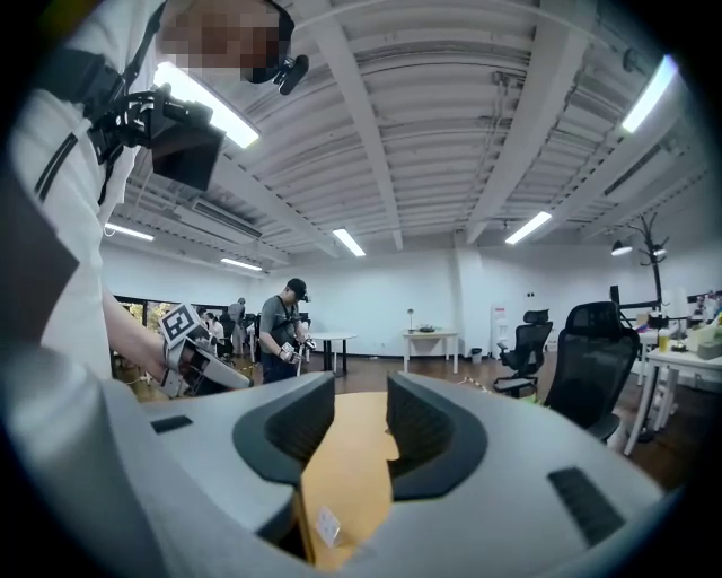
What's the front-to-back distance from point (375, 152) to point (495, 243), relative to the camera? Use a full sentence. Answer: Along the optical axis, point (495, 243) lies beyond point (375, 152) by 1.99 metres.
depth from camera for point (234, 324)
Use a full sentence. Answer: Looking through the camera, point (234, 324) is about 3.31 metres away.
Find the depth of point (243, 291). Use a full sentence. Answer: Point (243, 291) has a depth from the camera of 5.32 metres.
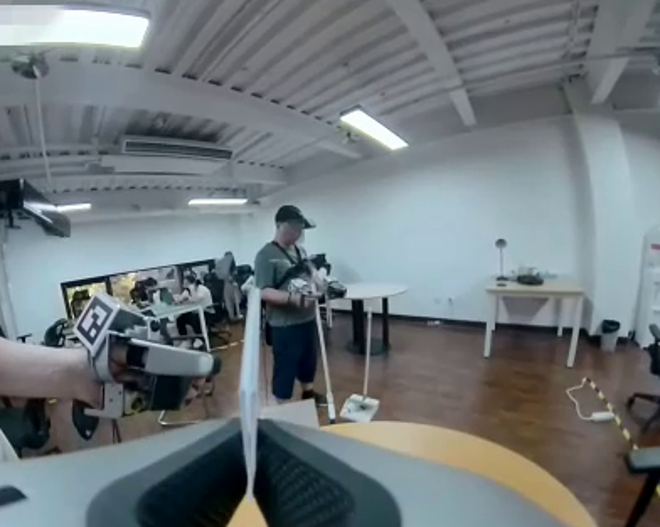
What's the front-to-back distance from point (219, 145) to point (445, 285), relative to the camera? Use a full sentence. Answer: Along the optical axis, point (445, 285) lies beyond point (219, 145) by 0.80 metres.
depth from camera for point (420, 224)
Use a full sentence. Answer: Looking through the camera, point (420, 224) is about 3.88 metres away.
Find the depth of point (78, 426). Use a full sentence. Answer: Point (78, 426) has a depth from the camera of 0.94 metres.
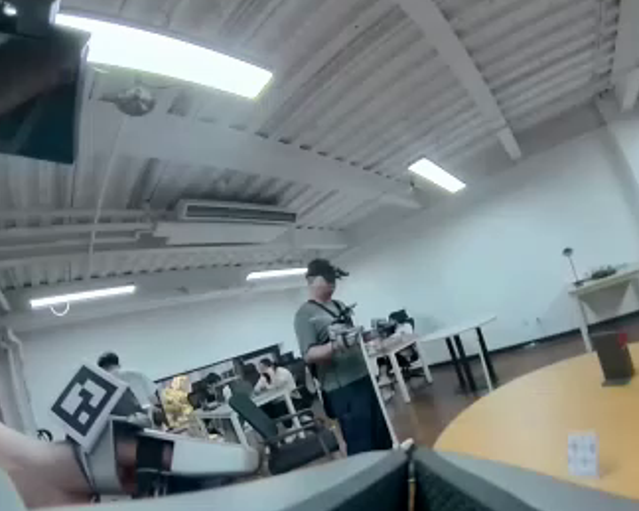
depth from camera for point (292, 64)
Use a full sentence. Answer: Looking through the camera, point (292, 64) is about 2.08 metres away.
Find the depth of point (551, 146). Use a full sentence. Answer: Point (551, 146) has a depth from the camera of 3.26 metres.
